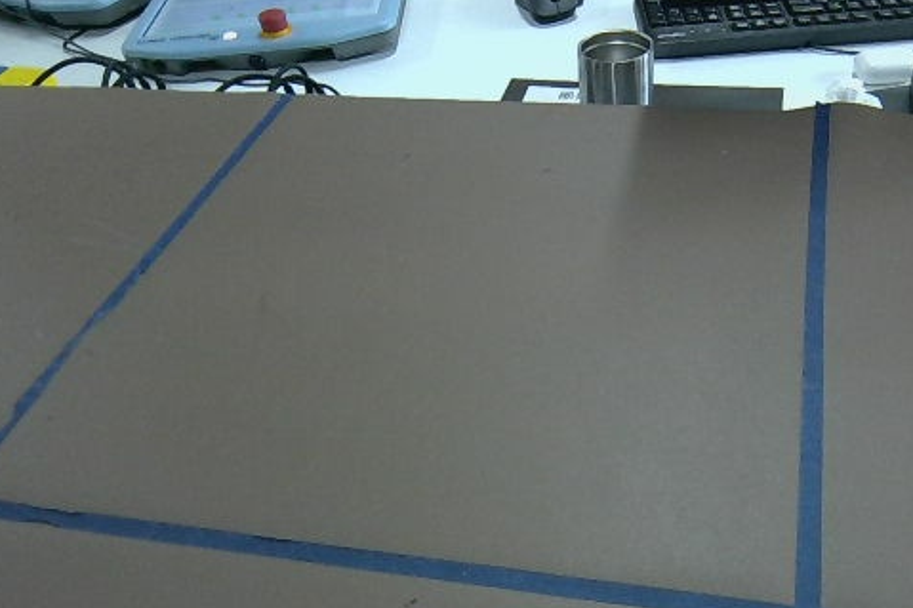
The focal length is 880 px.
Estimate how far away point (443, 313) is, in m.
0.491
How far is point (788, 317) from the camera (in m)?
0.470
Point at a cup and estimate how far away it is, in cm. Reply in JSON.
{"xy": [614, 58], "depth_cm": 65.4}
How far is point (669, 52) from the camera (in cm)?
89.7
